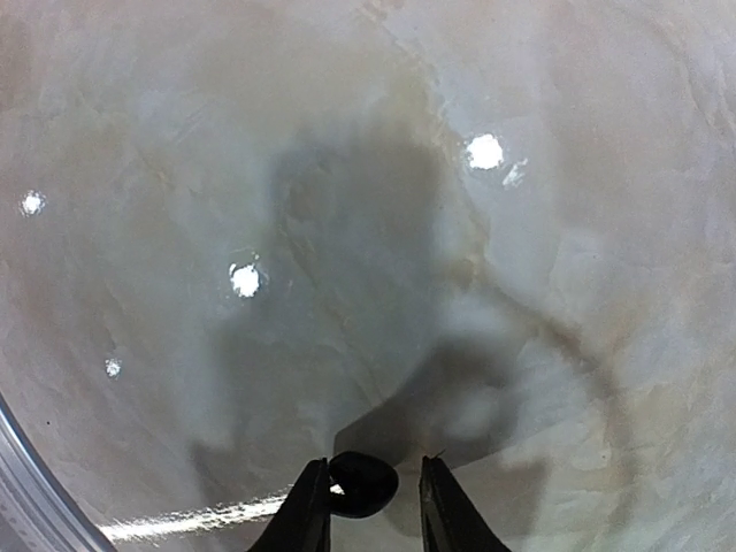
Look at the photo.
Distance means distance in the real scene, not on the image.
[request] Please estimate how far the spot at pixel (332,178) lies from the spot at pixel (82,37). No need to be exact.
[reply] around 4 inches
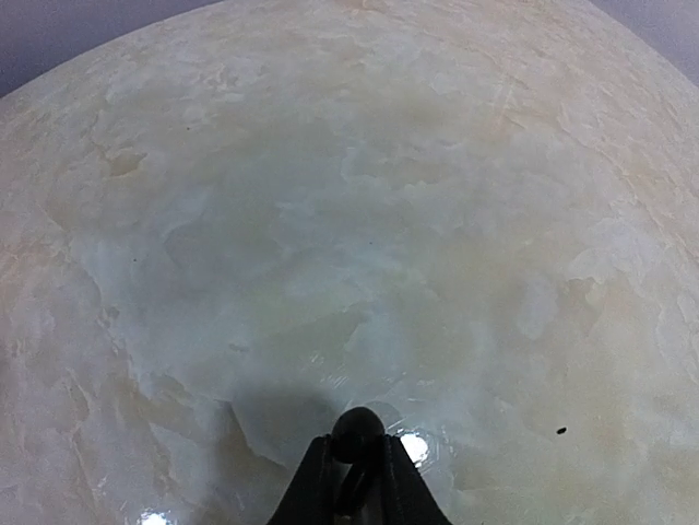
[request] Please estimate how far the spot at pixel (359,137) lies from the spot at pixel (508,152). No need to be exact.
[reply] around 3 inches
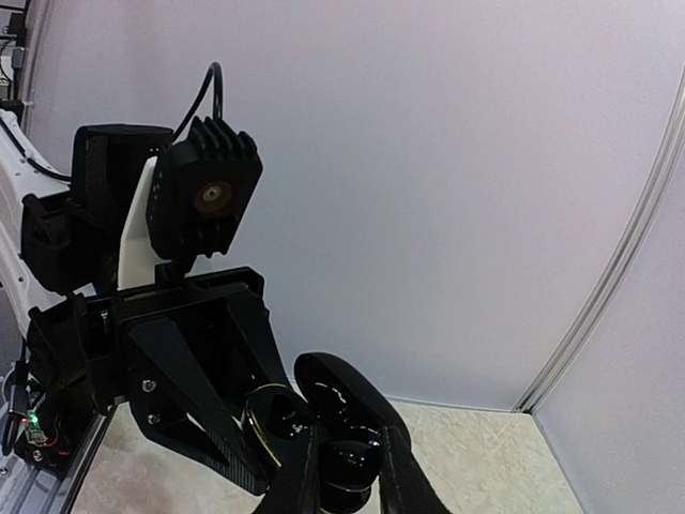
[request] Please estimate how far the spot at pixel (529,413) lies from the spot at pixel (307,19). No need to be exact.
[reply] around 32 inches
